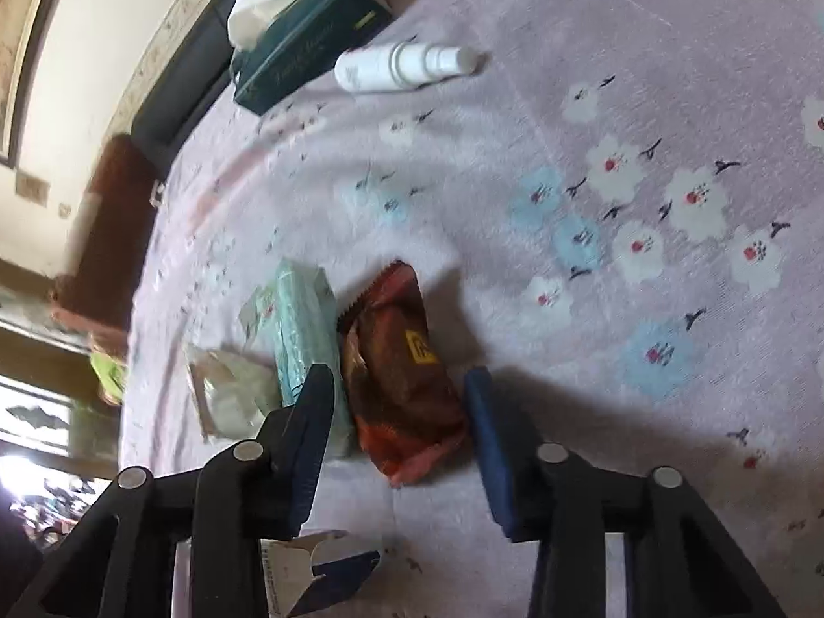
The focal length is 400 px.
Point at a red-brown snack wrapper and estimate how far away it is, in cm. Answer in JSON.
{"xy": [408, 411], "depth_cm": 11.4}
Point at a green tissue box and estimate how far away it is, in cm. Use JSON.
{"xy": [339, 12], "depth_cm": 24.8}
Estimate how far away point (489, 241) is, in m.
0.145
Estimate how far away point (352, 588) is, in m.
0.120
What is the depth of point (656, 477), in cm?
6.5
